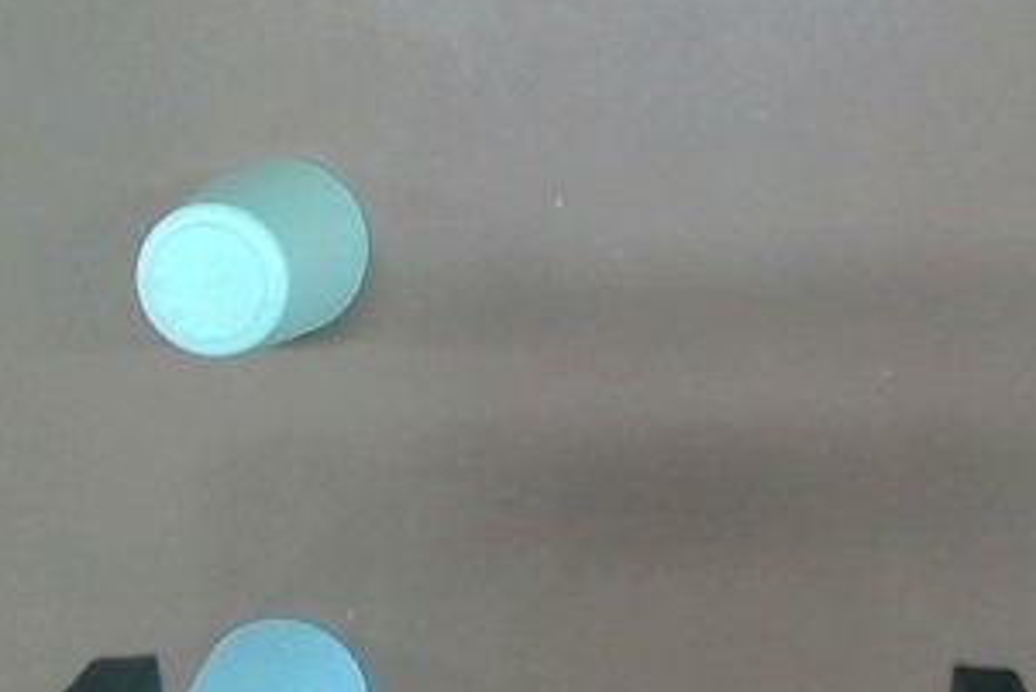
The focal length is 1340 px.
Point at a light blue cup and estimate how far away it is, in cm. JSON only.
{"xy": [256, 259], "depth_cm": 47.9}
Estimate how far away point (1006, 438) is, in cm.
56.5
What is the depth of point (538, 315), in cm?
56.4
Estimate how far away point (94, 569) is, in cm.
58.3
